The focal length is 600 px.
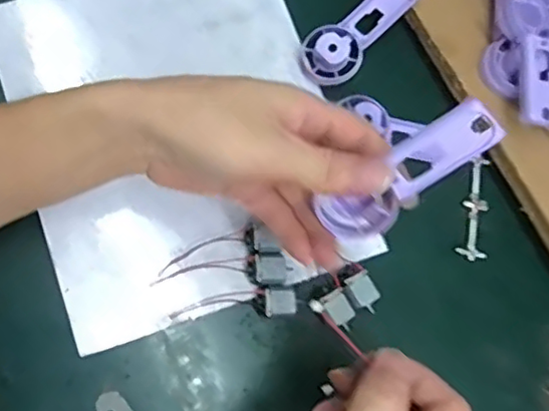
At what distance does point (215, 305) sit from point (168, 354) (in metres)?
0.042

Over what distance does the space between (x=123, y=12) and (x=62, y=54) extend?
2.13 inches

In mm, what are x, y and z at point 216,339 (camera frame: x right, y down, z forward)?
(-40, 84, 389)

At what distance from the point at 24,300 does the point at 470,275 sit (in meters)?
0.290

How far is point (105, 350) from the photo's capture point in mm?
367

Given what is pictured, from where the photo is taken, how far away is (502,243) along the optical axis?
44.4 centimetres

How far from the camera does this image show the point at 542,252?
1.468ft

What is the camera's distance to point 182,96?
0.282m

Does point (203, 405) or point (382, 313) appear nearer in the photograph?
point (203, 405)

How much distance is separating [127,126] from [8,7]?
0.599 feet

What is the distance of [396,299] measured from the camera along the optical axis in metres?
0.426

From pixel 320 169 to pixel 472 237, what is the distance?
18.9cm

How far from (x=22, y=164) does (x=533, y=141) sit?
329 mm

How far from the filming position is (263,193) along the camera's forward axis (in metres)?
0.337

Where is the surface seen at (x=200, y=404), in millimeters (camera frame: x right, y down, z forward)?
(-49, 121, 379)

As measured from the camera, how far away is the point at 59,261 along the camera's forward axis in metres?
0.365

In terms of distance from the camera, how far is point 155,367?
375 mm

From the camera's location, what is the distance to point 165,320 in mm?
379

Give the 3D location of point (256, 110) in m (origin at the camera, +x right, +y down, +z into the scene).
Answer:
(-0.010, -0.046, 0.289)
